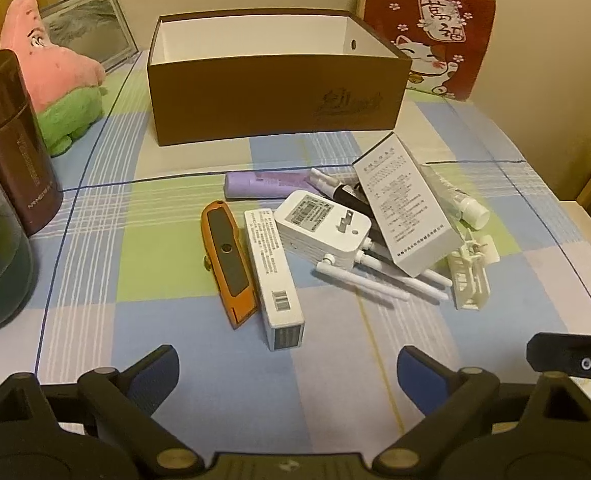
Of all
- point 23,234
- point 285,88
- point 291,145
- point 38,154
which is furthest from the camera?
point 291,145

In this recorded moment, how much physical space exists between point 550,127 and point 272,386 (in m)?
1.390

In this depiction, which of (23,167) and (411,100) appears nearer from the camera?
(23,167)

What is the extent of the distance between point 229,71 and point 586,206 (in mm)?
1286

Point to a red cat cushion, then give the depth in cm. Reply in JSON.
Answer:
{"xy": [431, 55], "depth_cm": 59.4}

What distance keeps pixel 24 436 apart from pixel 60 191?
418mm

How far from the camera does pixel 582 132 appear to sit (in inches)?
46.24

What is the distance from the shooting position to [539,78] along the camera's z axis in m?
0.957

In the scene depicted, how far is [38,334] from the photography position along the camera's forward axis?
10.85 inches

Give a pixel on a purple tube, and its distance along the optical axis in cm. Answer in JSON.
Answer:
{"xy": [266, 184], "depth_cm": 40.7}

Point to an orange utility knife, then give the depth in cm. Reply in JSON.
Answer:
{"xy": [230, 263], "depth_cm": 33.0}

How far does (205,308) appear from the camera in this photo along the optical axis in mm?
316

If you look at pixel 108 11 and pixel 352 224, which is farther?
pixel 108 11

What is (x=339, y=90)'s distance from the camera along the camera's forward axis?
18.50 inches

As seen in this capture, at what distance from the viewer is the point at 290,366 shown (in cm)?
28.7

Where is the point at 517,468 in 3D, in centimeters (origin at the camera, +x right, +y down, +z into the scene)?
(4.0, 4.0, 4.9)

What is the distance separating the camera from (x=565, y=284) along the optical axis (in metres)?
0.368

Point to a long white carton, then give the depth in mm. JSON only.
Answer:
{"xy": [275, 278], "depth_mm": 297}

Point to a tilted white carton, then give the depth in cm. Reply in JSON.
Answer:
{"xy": [406, 212], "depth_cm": 32.6}

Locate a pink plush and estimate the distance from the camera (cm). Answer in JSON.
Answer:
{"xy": [55, 78], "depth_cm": 38.0}

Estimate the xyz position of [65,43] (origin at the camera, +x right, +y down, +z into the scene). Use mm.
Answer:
(-399, -352, 510)

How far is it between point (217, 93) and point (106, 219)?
19.9 centimetres

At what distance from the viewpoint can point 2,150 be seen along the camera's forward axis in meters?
0.278
